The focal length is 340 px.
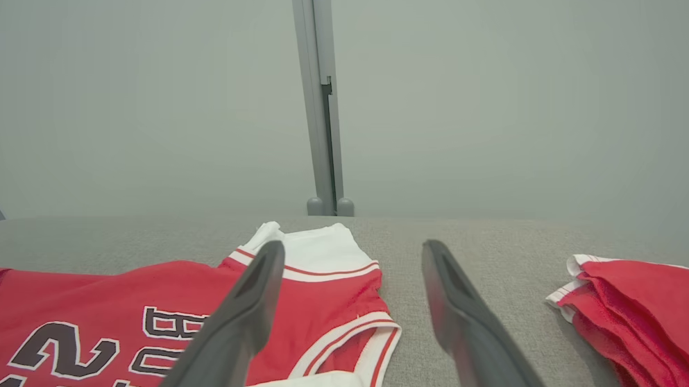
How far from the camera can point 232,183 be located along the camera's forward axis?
818mm

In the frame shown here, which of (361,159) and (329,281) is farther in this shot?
(361,159)

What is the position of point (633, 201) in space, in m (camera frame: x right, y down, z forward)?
(0.597, 0.016, 0.685)

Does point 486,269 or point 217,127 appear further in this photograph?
point 217,127

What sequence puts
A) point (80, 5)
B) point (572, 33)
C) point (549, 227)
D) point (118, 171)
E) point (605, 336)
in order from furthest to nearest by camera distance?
point (118, 171) > point (80, 5) > point (572, 33) > point (549, 227) > point (605, 336)

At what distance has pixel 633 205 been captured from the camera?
2.260ft

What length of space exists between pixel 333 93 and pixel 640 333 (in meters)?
0.609

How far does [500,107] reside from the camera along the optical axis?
655mm

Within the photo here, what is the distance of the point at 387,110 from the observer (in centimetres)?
69.1

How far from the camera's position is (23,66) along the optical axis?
2.509 ft

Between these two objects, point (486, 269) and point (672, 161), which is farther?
point (672, 161)

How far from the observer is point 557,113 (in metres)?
0.644

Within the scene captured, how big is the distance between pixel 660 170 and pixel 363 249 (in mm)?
666

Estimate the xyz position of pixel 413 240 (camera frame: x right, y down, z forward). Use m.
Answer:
(0.081, 0.055, 0.398)

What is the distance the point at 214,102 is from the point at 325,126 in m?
0.241

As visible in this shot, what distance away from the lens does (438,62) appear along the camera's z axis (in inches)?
25.21

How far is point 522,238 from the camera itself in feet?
1.287

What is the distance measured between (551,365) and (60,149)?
108.0 cm

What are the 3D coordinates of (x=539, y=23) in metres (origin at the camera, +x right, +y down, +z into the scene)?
(0.331, -0.290, 0.590)

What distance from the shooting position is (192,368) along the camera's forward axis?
62mm

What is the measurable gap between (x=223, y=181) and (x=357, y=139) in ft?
1.122

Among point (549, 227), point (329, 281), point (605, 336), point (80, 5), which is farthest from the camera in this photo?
point (80, 5)

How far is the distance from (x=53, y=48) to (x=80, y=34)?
8.0 centimetres
